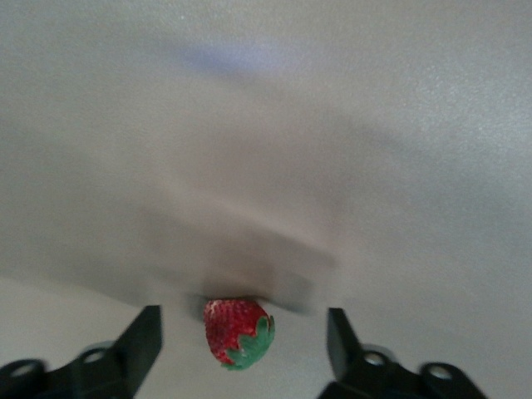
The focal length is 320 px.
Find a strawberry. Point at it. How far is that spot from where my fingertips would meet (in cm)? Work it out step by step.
Where the fingertips would meet: pixel (246, 317), depth ≈ 16.4 cm
Strawberry: pixel (238, 327), depth ≈ 14.1 cm
Ahead = object depth - fingertip depth = 14.1 - 16.4 = -2.3 cm
Right of the fingertips ≈ -0.2 cm
Down from the fingertips ≈ -0.4 cm
Straight-line distance = √(ahead² + right² + down²) = √((-2.3)² + (-0.2)² + (-0.4)²) = 2.3 cm
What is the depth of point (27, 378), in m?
0.097
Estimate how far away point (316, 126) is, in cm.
13.2
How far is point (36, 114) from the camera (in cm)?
13.4
